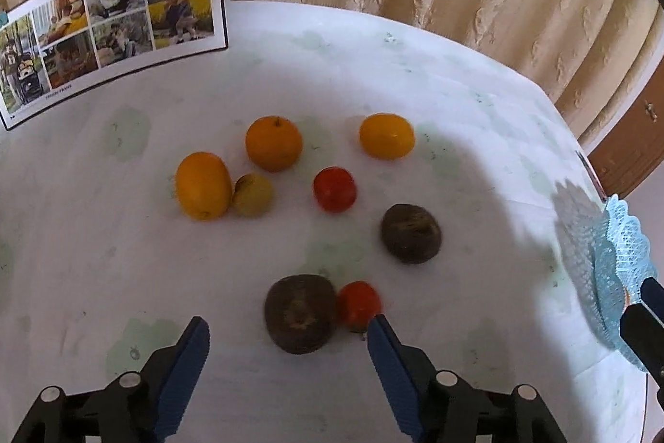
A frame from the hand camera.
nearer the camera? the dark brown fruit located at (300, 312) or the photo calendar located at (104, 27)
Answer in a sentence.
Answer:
Between the dark brown fruit located at (300, 312) and the photo calendar located at (104, 27), the one that comes first in depth is the dark brown fruit.
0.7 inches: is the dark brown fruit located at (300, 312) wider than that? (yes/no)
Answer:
yes
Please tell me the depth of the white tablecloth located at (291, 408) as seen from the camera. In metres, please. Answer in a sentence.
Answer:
In camera coordinates, the white tablecloth located at (291, 408) has a depth of 0.141 metres.
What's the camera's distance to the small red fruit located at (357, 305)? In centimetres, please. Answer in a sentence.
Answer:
Measured from the camera, the small red fruit located at (357, 305) is 14.8 centimetres away.
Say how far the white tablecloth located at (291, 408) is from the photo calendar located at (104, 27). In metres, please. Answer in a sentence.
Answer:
Taking depth into account, the white tablecloth located at (291, 408) and the photo calendar located at (104, 27) are 0.375 metres apart.
